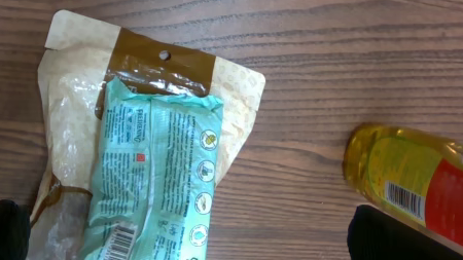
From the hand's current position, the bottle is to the right.
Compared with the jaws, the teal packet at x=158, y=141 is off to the left.
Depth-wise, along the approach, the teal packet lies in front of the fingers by ten centimetres.
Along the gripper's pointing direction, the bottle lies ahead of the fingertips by eleven centimetres.
